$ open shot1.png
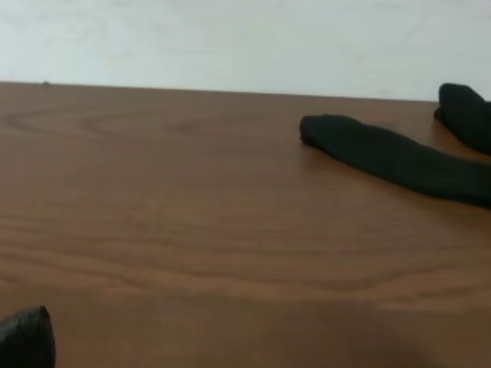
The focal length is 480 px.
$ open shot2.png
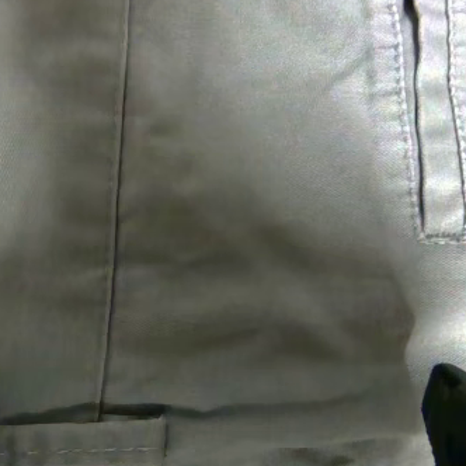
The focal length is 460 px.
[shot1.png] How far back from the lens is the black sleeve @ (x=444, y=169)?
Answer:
About 43.9 centimetres.
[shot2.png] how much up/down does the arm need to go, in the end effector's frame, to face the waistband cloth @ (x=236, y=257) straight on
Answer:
Looks like 1.7 centimetres up.
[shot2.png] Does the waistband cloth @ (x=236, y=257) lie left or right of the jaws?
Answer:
I'm going with right.
